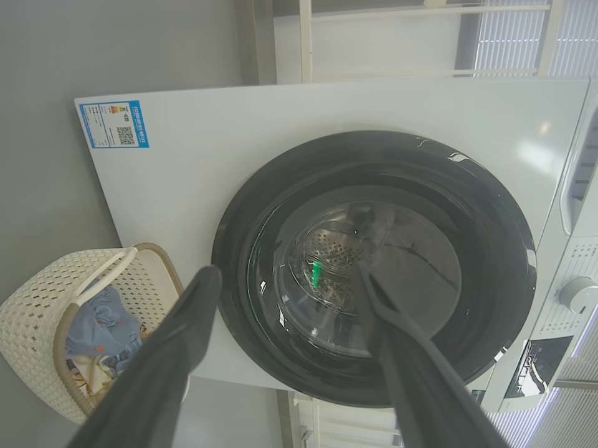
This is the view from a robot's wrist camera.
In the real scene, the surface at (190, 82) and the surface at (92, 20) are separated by 13 in, point to point.
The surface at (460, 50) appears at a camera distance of 43 in.
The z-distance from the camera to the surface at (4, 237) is 15 in.
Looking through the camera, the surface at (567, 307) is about 18 in away.
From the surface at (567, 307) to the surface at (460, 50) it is 39 in.
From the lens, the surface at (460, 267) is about 18 in away.
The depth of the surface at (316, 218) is 19 in.
